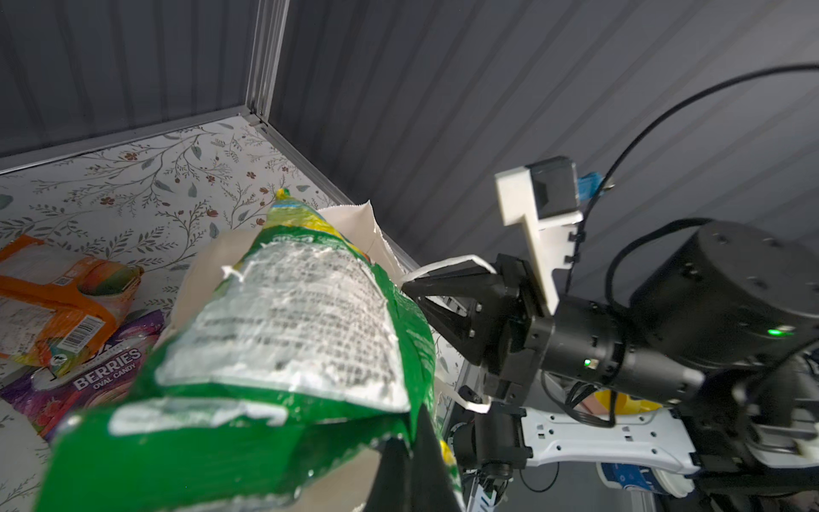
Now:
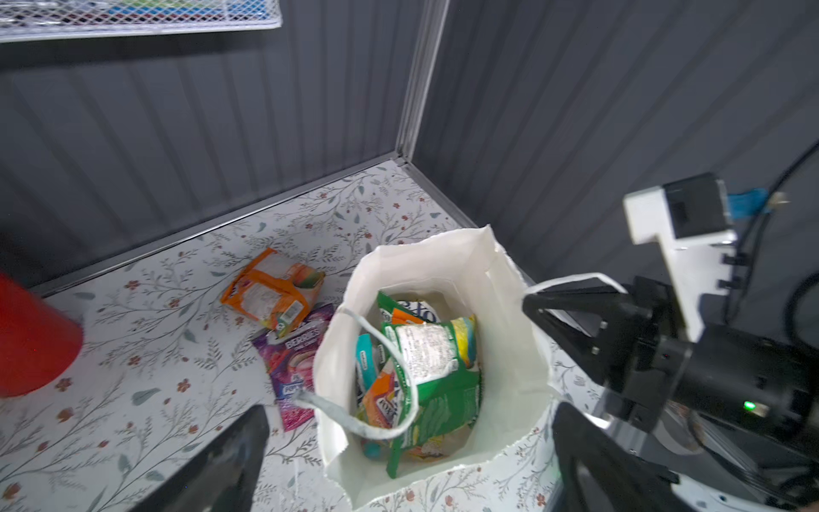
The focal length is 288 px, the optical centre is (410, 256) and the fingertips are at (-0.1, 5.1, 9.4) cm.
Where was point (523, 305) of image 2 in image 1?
[401, 293]
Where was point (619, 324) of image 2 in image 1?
[493, 306]
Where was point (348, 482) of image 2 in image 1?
out of view
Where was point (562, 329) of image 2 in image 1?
[440, 314]
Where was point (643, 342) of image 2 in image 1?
[513, 320]
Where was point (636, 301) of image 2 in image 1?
[505, 281]
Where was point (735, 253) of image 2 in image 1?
[577, 230]
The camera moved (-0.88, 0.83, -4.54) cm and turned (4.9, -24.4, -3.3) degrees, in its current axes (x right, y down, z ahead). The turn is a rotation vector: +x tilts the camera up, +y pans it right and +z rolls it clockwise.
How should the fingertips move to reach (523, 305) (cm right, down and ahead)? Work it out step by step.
In image 1: (401, 293)
Lens distortion: small
With the camera's turn undone = (401, 293) rotated by (-4.9, 24.4, 3.3) degrees = (528, 326)
Shift in y = 326 - 305 = 21 px
Pixels from centre = 326 - 256 = 70 px
Depth = (focal length * move down - pixels from centre * move ahead) / shift = (288 * 0.83 - 70 * (-4.54)) / 21 = (239.04 - (-317.8)) / 21 = 556.84 / 21 = 26.5 cm
Right of the camera: about 10.5 cm
Down from the camera: about 4.2 cm
From the fingertips = (right, down, depth) - fingertips = (10.5, 4.2, 26.5) - (-0.1, 5.1, 9.4) = (10.6, -0.9, 17.1) cm
Would the fingertips close on that exact spot? no
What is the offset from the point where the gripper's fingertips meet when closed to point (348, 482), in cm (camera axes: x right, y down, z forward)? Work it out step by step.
In image 1: out of view, so can't triangulate
Estimated depth: about 21.4 cm
Right of the camera: about -4.6 cm
Down from the camera: about 15.8 cm
From the fingertips = (right, down, depth) - fingertips = (-4.6, 15.8, 21.4) - (-0.1, 5.1, 9.4) = (-4.5, 10.7, 12.0) cm
Would the fingertips close on that exact spot? no
